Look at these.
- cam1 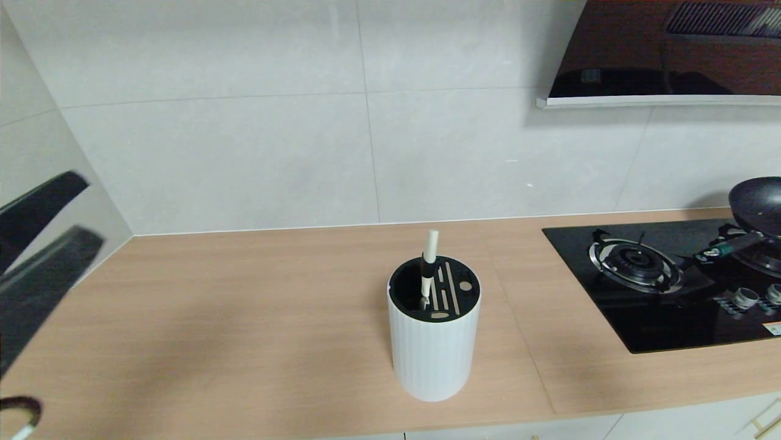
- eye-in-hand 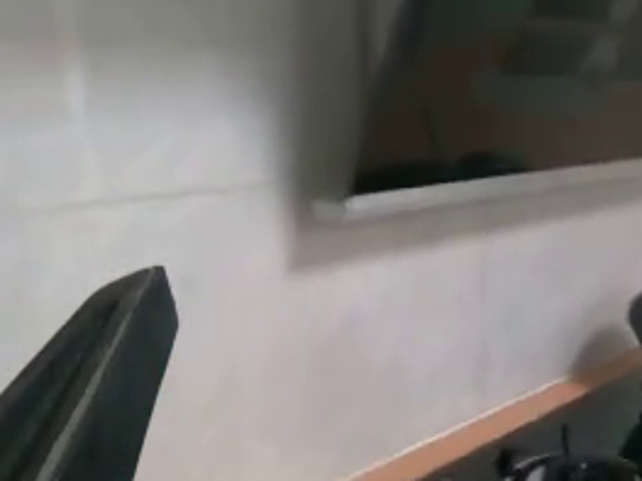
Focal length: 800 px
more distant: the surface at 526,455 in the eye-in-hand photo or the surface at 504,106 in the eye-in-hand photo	The surface at 526,455 in the eye-in-hand photo.
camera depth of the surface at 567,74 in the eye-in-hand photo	99 cm.
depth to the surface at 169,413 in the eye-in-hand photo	87 cm.
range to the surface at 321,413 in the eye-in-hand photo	102 cm.
